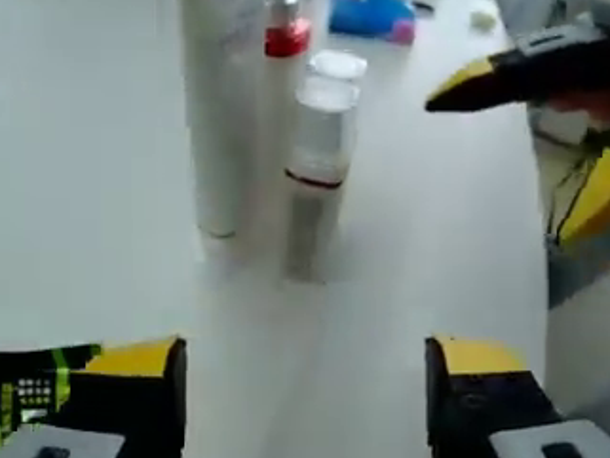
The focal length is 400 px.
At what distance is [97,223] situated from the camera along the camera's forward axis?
0.254 meters

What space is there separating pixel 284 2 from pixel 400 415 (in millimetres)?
223

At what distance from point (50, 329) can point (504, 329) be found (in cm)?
27.6

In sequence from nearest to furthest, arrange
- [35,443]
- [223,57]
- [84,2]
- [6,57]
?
[35,443]
[223,57]
[6,57]
[84,2]

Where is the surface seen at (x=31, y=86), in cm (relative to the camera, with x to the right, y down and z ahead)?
(-31.8, -15.3, 36.6)

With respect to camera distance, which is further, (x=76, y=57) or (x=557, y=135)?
(x=557, y=135)

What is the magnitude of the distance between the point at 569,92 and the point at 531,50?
34 millimetres

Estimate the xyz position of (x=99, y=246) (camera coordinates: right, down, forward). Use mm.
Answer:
(-134, 15, 242)

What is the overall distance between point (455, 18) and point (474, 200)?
59.7cm

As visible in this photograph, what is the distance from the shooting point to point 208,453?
0.557ft

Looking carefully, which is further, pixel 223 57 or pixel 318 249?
pixel 318 249

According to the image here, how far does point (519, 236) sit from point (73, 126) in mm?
405

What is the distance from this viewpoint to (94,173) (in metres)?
0.286

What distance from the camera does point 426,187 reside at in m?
0.323

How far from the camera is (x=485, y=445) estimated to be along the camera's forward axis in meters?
0.064

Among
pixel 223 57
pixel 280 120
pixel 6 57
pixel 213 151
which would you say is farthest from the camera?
pixel 6 57

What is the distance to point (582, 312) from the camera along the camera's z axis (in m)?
0.240

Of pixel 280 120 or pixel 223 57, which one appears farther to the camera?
pixel 280 120

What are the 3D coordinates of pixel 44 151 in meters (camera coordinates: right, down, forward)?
(-0.228, -0.061, 0.296)

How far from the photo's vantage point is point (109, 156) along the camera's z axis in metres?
0.302

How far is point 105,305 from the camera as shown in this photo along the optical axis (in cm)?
21.5

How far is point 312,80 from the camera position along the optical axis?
0.584ft

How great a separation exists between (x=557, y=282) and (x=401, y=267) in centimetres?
13.5
